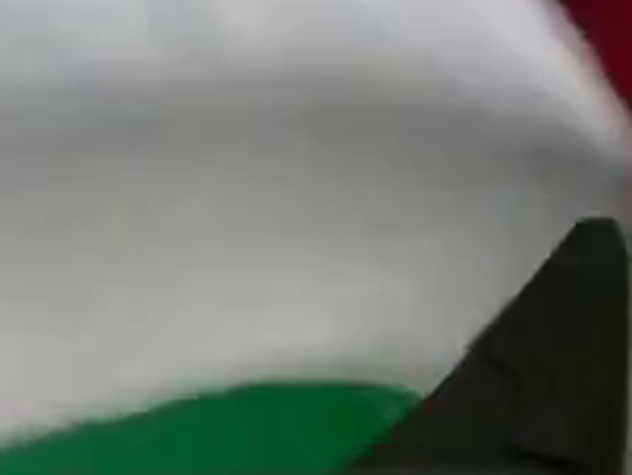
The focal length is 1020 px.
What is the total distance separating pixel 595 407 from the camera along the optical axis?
0.065 meters

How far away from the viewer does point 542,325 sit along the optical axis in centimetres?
7.8

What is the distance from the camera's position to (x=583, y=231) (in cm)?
9.9

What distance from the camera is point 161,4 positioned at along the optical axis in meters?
0.130

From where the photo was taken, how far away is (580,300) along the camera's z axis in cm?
8.2
